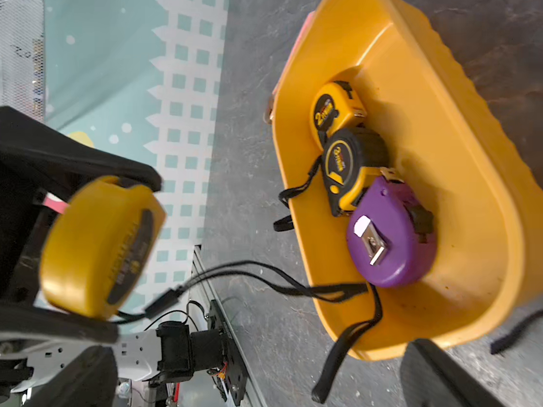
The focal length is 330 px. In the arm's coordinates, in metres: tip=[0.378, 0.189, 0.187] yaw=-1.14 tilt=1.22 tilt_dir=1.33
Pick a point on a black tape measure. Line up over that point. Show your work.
Black tape measure: at (357, 160)
Spot straight below the gripper: (493, 330)
Error right in the picture ≈ -0.111 m
Error up in the picture ≈ 0.097 m
Picture right, in the arm's axes = (cos(yaw), sin(yaw)) = (cos(-1.14), sin(-1.14)) = (0.418, -0.909)
Picture up, in the arm's axes = (-sin(yaw), cos(yaw)) = (0.909, 0.418)
Move = error right * picture right + error up * picture up = -0.111 * (0.418, -0.909) + 0.097 * (0.909, 0.418) = (0.042, 0.141) m
Target = tip + move = (0.378, 0.189) + (0.042, 0.141) = (0.420, 0.330) m
Distance to move = sqrt(0.042^2 + 0.141^2) = 0.147 m
Already lined up (within 0.02 m)? 0.147 >= 0.02, so no
